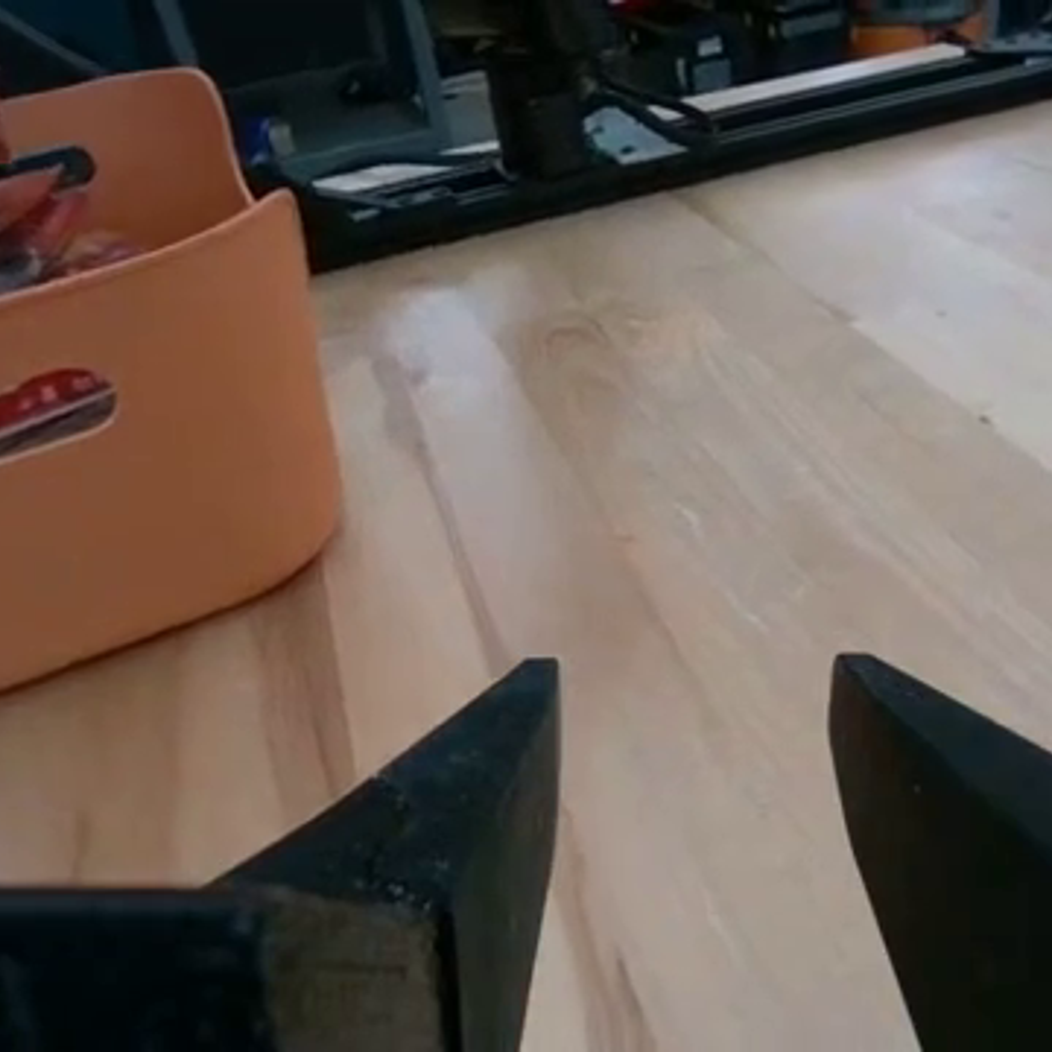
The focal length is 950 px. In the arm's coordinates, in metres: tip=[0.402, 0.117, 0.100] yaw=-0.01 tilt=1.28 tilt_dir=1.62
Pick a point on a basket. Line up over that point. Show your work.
Basket: at (10, 439)
Spot straight below the gripper: below the picture
Offset right in the picture: about -0.165 m
Offset up in the picture: about 0.124 m
Picture right, in the arm's axes = (cos(yaw), sin(yaw)) = (cos(-0.01), sin(-0.01)) = (1.000, -0.010)
Picture up, in the arm's axes = (-sin(yaw), cos(yaw)) = (0.010, 1.000)
Move = offset right * picture right + offset up * picture up = -0.165 * (1.000, -0.010) + 0.124 * (0.010, 1.000) = (-0.164, 0.126) m
Goal = tip + move = (0.402, 0.117) + (-0.164, 0.126) = (0.238, 0.243) m
Distance to move = sqrt((-0.164)^2 + 0.126^2) = 0.207 m
Lined up to begin with (within 0.02 m)? 0.207 >= 0.02, so no
